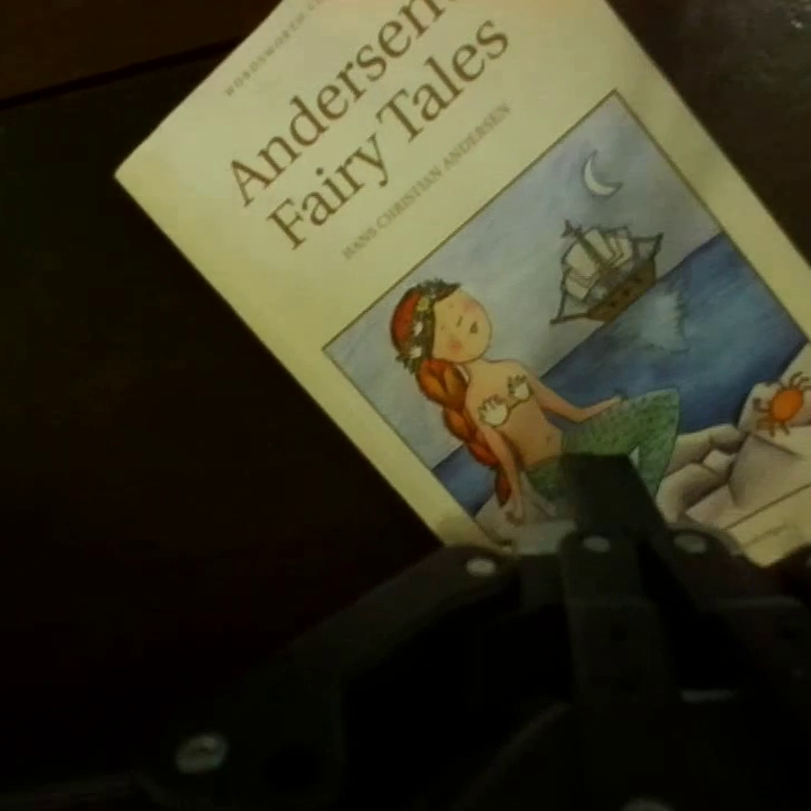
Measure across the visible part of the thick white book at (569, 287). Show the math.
Physical size ~ 12.5 cm
Edges: (375, 463), (721, 152)
Apparent size = sqrt((721 - 375)**2 + (463 - 152)**2) = 465 px
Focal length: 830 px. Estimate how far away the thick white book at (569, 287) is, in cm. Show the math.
Distance from the camera = focal length * physical size / apparent size = 830 * 12.5 / 465 = 22.3 cm
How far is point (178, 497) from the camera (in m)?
0.267
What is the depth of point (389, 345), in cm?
23.3
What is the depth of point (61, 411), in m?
0.262
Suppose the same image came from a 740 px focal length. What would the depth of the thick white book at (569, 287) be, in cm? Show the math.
Distance from the camera = focal length * physical size / apparent size = 740 * 12.5 / 465 = 19.9 cm
